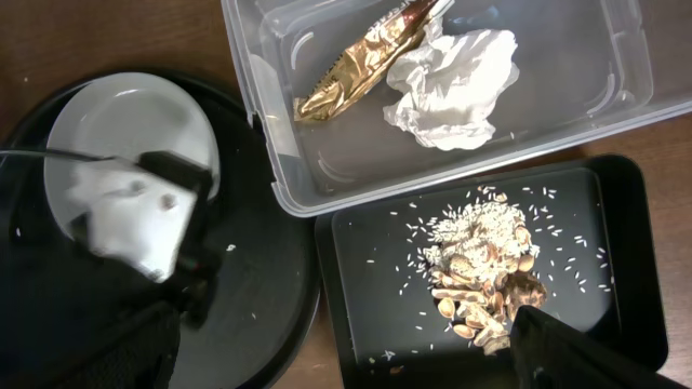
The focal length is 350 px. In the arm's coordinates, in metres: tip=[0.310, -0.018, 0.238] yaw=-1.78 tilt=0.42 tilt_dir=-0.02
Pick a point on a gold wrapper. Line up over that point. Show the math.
Gold wrapper: at (393, 38)
Going straight down, the gripper lands at: (365, 226)
Offset right in the picture: about 0.023 m
Offset up in the picture: about 0.166 m
Picture right, in the arm's axes = (cos(yaw), sin(yaw)) = (cos(-1.78), sin(-1.78)) = (-0.208, -0.978)
Picture up, in the arm's axes = (-sin(yaw), cos(yaw)) = (0.978, -0.208)
Move = offset right * picture right + offset up * picture up = 0.023 * (-0.208, -0.978) + 0.166 * (0.978, -0.208) = (0.158, -0.057) m
Target = tip + move = (0.310, -0.018) + (0.158, -0.057) = (0.468, -0.075) m
Distance to move = sqrt(0.158^2 + (-0.057)^2) = 0.168 m
Lined up before the move (within 0.02 m)? 0.168 >= 0.02, so no
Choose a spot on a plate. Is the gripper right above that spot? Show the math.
Plate: at (131, 117)
Going straight down, the gripper lands at: (365, 226)
Offset right in the picture: about -0.238 m
Offset up in the picture: about 0.107 m
Picture right, in the arm's axes = (cos(yaw), sin(yaw)) = (cos(-1.78), sin(-1.78)) = (-0.208, -0.978)
Picture up, in the arm's axes = (-sin(yaw), cos(yaw)) = (0.978, -0.208)
Move = offset right * picture right + offset up * picture up = -0.238 * (-0.208, -0.978) + 0.107 * (0.978, -0.208) = (0.154, 0.211) m
Target = tip + move = (0.310, -0.018) + (0.154, 0.211) = (0.464, 0.193) m
Distance to move = sqrt(0.154^2 + 0.211^2) = 0.261 m
Lined up (within 0.02 m)? 0.261 >= 0.02, so no
